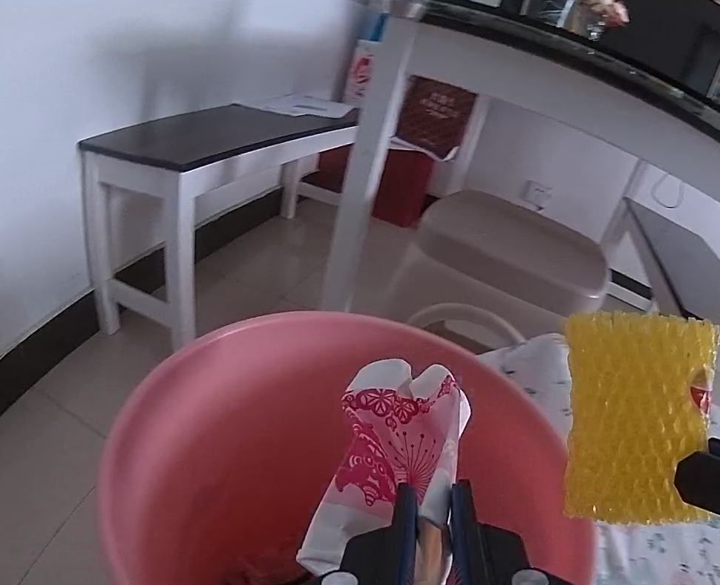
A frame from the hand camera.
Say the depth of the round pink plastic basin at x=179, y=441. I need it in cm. 22.1
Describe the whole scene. A gripper holds a white item with a pink printed pattern over a large pink tub. Around it are a beige plastic stool, a white-legged table and dark-topped benches on a tiled floor. A yellow, bumpy-textured object is at the right, in front of a pale patterned cloth.
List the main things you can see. Pink tub, pink-and-white item, gripper, yellow textured object, beige stool, table, benches, patterned cloth, red boxes, wall socket.
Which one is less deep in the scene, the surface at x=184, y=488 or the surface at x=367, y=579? surface at x=367, y=579
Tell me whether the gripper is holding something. Yes, the gripper is holding a white item with a pink pattern.
